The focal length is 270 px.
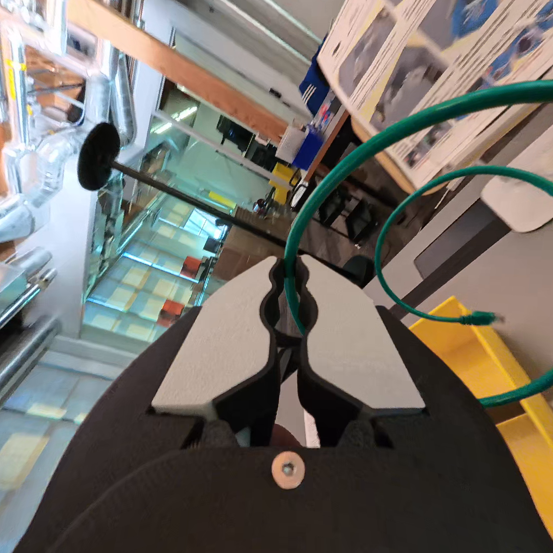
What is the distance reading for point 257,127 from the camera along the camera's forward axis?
2.49m

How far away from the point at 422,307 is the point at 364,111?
1.357 ft

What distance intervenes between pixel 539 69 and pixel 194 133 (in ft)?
13.37

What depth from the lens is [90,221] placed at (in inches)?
126.79

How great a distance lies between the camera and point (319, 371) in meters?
0.07

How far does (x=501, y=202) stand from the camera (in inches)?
19.43

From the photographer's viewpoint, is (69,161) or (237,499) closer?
(237,499)

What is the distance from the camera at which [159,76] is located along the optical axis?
11.148 ft

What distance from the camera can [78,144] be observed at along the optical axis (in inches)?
106.95

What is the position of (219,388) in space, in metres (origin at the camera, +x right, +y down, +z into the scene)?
(-0.014, 0.028, 0.067)

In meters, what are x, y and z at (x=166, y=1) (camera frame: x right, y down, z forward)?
(-1.137, -2.896, 2.984)

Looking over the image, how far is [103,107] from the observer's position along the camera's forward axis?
3.01 meters

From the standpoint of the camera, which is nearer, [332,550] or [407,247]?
[332,550]

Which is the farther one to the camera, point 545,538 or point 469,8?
point 469,8

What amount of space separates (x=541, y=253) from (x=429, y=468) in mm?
532

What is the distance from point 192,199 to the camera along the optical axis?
175.8 cm

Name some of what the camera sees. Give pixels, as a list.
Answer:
- green cord (317,204)

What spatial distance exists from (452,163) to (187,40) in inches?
159.39
